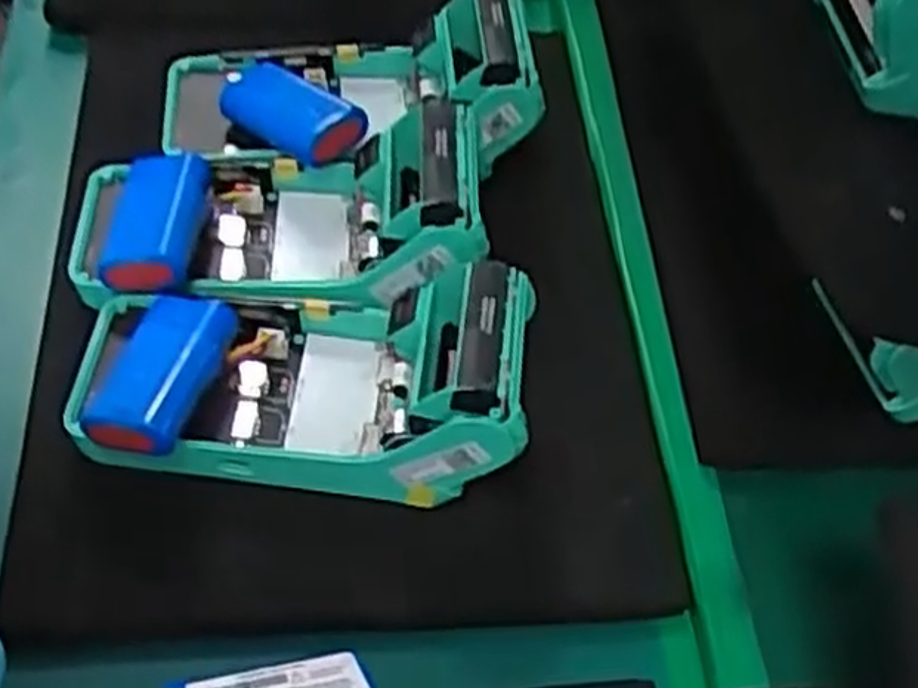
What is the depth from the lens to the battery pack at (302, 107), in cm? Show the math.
Opposite edges: (225, 81), (355, 148)
Actual size across the view ≈ 6.6 cm
Size in pixels = sqrt((355 - 225)^2 + (148 - 81)^2) = 146 px
Focal length ≈ 1080 px
Distance from the camera = focal length * actual size / size in pixels = 1080 * 6.6 / 146 = 48.8 cm
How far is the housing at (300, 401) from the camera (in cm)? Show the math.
Opposite edges: (71, 386), (524, 383)
Actual size across the view ≈ 17.1 cm
Size in pixels = sqrt((524 - 71)^2 + (386 - 383)^2) = 453 px
Distance from the camera = focal length * actual size / size in pixels = 1080 * 17.1 / 453 = 40.8 cm
